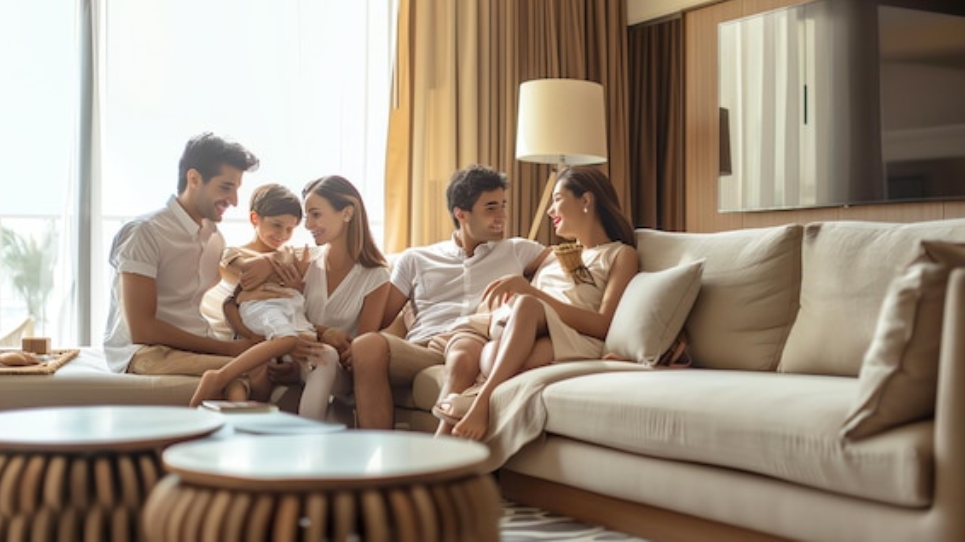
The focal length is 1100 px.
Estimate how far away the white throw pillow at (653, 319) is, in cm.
329.3
